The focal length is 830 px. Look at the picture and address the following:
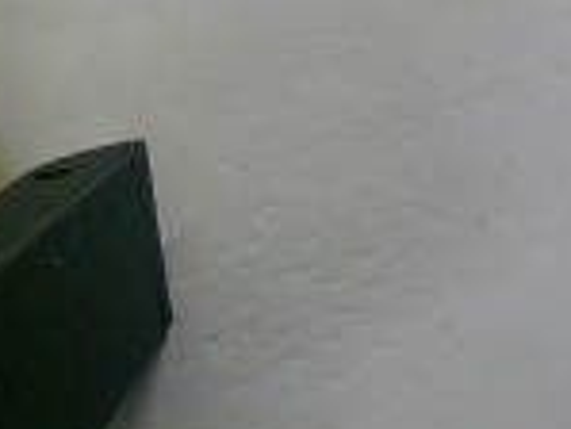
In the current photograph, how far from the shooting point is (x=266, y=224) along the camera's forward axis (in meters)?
0.107

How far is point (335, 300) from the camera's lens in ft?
0.331

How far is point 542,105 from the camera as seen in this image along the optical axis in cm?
10.6

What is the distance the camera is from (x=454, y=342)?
9.6cm

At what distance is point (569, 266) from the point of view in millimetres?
97

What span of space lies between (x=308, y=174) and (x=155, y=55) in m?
0.029

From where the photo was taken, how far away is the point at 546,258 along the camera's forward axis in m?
0.098

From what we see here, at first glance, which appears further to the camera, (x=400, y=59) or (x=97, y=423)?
(x=400, y=59)

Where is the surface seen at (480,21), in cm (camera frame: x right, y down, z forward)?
(2.7, -2.7, 11.3)

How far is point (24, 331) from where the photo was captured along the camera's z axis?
2.94 inches

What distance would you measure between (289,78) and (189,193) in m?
0.020

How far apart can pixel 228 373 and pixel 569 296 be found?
0.134 feet

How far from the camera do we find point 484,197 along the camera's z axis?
4.04 inches

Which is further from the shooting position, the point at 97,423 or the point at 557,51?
the point at 557,51

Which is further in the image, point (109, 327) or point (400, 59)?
point (400, 59)

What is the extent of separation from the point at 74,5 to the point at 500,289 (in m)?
0.073

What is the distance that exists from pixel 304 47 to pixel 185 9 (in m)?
0.018

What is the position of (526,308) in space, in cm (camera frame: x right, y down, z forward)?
(2.9, 1.1, 9.6)

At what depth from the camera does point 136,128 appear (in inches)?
4.58

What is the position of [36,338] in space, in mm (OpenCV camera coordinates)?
(-20, 10, 76)

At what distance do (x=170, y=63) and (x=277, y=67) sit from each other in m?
0.015
